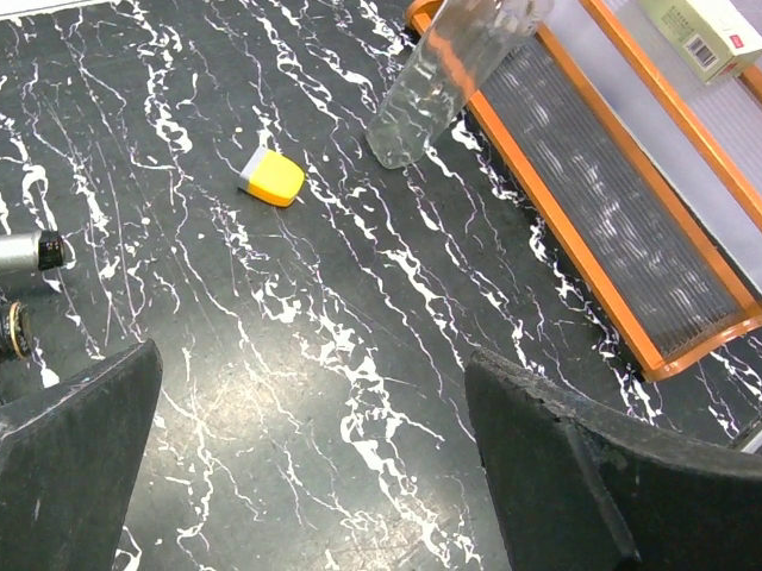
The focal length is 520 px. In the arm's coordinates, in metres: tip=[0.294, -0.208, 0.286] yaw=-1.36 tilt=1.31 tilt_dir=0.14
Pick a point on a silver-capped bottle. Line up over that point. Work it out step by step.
Silver-capped bottle: at (0, 255)
Spot straight below the gripper: (219, 457)
Offset right in the image ≈ -0.165 m
Offset up in the image ≈ 0.121 m
Image right, in the arm's axes = (cos(yaw), sin(yaw)) = (cos(-1.36), sin(-1.36)) = (0.209, -0.978)
Image up, in the arm's axes = (-sin(yaw), cos(yaw)) = (0.978, 0.209)
Move = offset right × image right + offset up × image up = -0.165 × (0.209, -0.978) + 0.121 × (0.978, 0.209) = (0.084, 0.187) m
Target = tip + move = (0.294, -0.208) + (0.084, 0.187) = (0.378, -0.021) m
Distance to move = √(0.084² + 0.187²) = 0.205 m
Lined up before the move (within 0.02 m)? 0.205 ≥ 0.02, so no
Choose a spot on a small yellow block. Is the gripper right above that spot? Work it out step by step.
Small yellow block: at (275, 179)
Spot straight below the gripper: (219, 457)
Offset right in the image ≈ 0.029 m
Offset up in the image ≈ 0.243 m
Image right, in the arm's axes = (cos(yaw), sin(yaw)) = (cos(-1.36), sin(-1.36)) = (0.209, -0.978)
Image up, in the arm's axes = (-sin(yaw), cos(yaw)) = (0.978, 0.209)
Move = offset right × image right + offset up × image up = 0.029 × (0.209, -0.978) + 0.243 × (0.978, 0.209) = (0.244, 0.022) m
Target = tip + move = (0.294, -0.208) + (0.244, 0.022) = (0.538, -0.186) m
Distance to move = √(0.244² + 0.022²) = 0.245 m
Lined up (within 0.02 m)? 0.245 ≥ 0.02, so no
